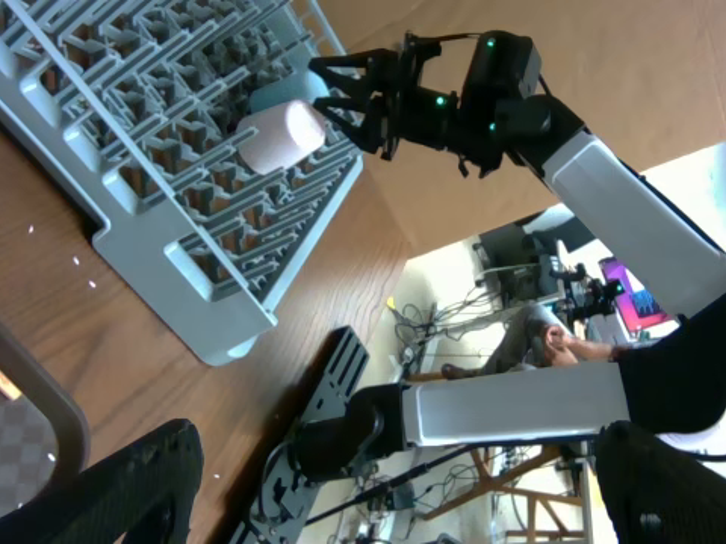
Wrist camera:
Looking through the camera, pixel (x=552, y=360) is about 191.9 cm away.
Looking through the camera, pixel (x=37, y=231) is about 40.5 cm away.
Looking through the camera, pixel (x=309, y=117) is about 55.4 cm away.
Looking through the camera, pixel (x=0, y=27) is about 35.3 cm away.
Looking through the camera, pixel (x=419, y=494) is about 222.7 cm away.
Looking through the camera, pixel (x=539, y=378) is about 39.6 cm away.
